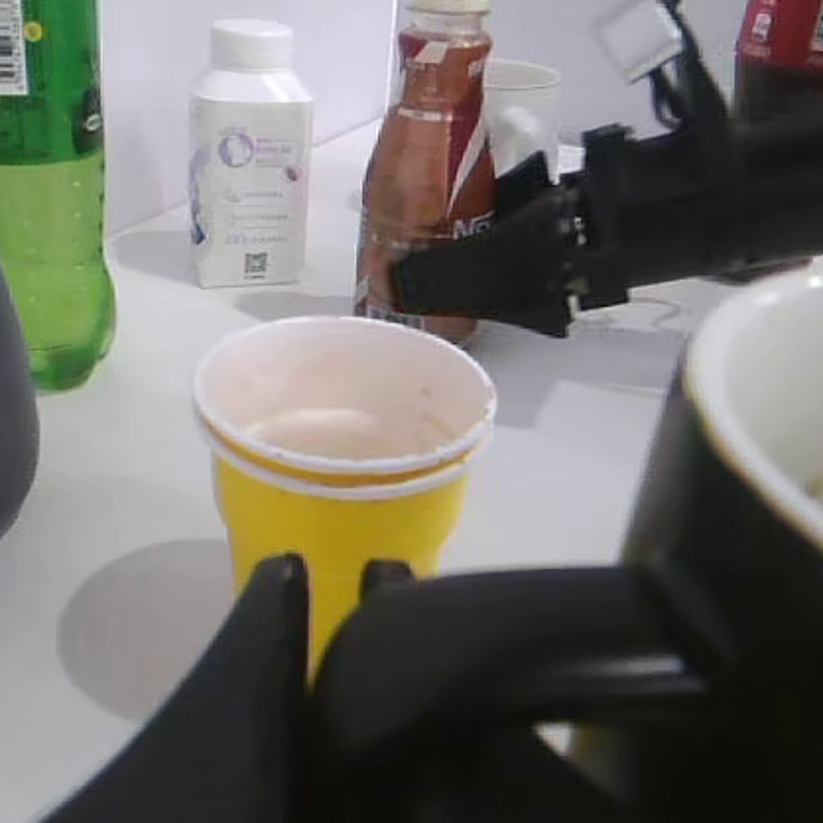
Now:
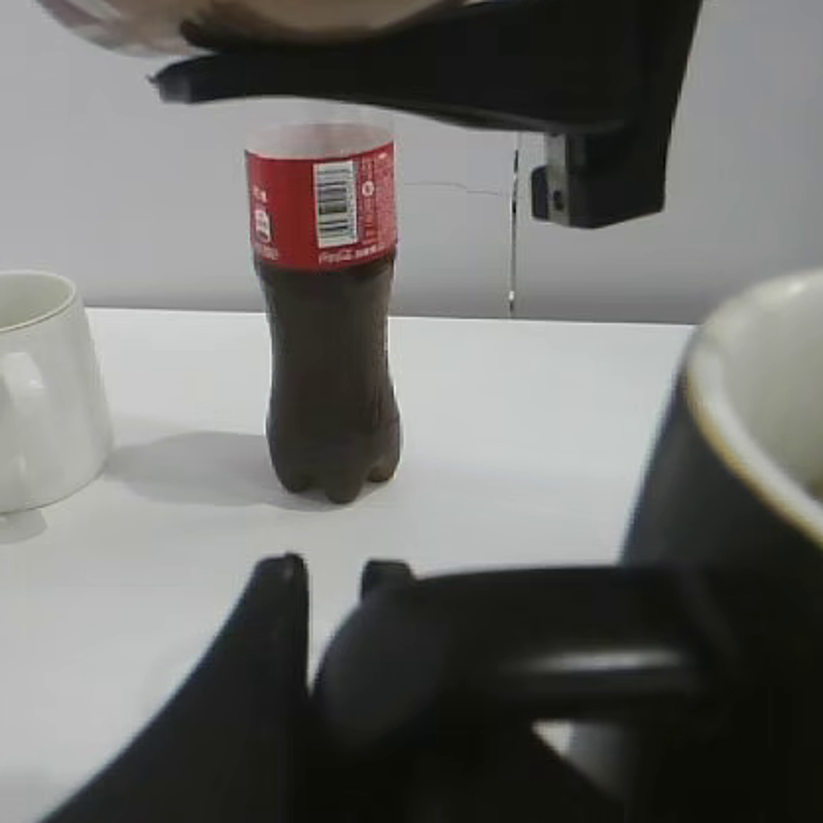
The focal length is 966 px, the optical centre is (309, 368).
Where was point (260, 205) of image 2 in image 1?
[765, 9]
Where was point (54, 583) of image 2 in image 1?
hidden
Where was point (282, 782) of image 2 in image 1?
on the gripper
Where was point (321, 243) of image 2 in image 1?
[815, 46]
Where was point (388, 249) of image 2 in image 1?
out of view
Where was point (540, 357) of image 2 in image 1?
out of view
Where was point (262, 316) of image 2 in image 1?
hidden
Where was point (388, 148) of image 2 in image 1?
out of view
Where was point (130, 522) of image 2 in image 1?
hidden
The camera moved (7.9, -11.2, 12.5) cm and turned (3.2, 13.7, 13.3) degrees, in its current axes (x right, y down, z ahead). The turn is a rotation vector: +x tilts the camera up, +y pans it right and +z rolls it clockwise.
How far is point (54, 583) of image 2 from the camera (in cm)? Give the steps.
In image 1: hidden, so can't triangulate
Depth by eye ≈ 39.2 cm
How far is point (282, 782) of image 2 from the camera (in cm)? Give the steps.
In image 1: it moves with the camera, so can't triangulate
Depth by eye ≈ 7.2 cm
